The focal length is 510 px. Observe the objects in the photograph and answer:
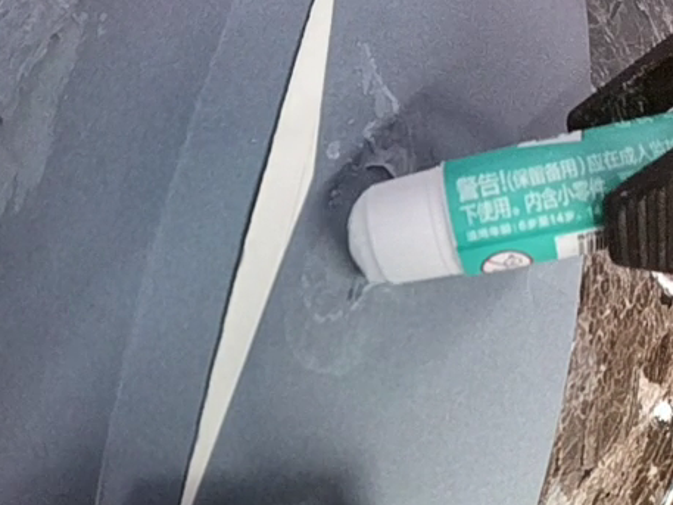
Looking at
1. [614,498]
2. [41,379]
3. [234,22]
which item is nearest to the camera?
[41,379]

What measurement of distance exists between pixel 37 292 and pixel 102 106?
4.0 centimetres

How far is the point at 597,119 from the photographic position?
0.09 meters

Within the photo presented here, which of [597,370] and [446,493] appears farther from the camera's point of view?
[597,370]

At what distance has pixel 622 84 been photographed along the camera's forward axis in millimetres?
85

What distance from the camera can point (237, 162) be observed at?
10.4cm

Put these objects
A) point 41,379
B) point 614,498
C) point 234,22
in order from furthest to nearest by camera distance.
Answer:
point 614,498, point 234,22, point 41,379

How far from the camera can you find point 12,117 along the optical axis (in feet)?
0.29

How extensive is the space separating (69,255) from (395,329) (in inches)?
2.80

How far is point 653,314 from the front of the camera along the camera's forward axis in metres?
0.15

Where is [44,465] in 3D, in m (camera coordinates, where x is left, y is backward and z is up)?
(0.056, -0.080, -0.041)

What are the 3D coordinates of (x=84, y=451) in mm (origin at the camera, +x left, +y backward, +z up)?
(49, -85, -39)

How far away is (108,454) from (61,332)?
2.6 cm

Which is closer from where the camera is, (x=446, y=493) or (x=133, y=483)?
(x=133, y=483)

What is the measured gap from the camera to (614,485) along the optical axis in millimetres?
135

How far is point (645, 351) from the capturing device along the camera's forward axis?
14.5cm

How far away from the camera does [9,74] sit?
88 mm

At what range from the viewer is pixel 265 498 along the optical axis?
98 mm

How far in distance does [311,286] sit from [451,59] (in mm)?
73

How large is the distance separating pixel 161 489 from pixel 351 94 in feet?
0.32

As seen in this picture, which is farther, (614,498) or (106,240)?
(614,498)

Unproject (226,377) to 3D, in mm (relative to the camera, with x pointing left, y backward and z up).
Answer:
(22, -98, -25)

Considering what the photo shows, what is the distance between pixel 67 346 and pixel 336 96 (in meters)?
0.08
